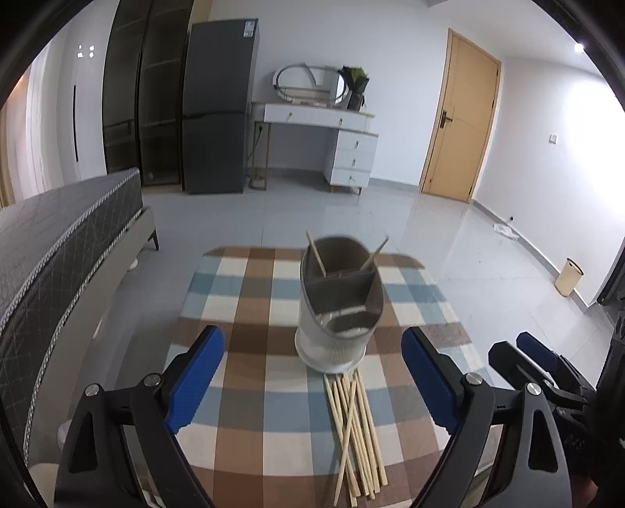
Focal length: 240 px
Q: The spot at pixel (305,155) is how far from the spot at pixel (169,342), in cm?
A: Around 203.4 centimetres.
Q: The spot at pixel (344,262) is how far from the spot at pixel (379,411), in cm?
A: Around 22.9 centimetres.
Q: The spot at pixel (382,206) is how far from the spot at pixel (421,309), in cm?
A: Around 161.8 centimetres.
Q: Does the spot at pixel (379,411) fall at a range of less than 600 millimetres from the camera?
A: Yes.
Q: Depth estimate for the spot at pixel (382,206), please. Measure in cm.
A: Around 194.5 centimetres.
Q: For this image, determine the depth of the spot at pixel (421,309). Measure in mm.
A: Around 486 millimetres.
